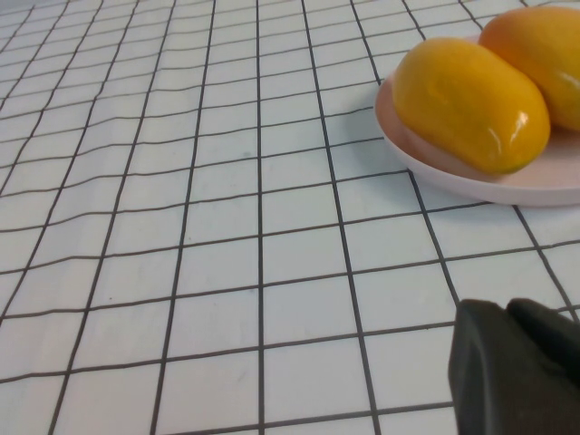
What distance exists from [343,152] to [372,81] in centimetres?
9.4

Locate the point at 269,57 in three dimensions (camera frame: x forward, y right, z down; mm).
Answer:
(485, -15, -148)

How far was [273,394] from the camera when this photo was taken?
0.242m

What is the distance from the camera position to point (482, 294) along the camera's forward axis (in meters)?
0.263

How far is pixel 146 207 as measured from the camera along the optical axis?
0.355 meters

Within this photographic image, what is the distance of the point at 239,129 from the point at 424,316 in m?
0.212

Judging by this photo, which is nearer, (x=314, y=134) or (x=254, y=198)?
(x=254, y=198)

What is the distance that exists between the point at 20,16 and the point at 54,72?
0.202m

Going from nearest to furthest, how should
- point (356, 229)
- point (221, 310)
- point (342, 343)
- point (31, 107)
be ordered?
point (342, 343)
point (221, 310)
point (356, 229)
point (31, 107)

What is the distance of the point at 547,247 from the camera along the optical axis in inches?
10.95

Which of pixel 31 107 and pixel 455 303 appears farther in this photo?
pixel 31 107

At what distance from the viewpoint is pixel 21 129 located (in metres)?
0.458

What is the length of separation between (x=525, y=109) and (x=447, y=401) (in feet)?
0.521

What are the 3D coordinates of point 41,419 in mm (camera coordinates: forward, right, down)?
(252, -112, 89)

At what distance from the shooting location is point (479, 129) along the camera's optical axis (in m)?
0.292

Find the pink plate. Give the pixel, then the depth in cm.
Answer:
(507, 186), 28.6 cm

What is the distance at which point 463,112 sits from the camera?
29.8 cm

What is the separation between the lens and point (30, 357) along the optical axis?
0.280m
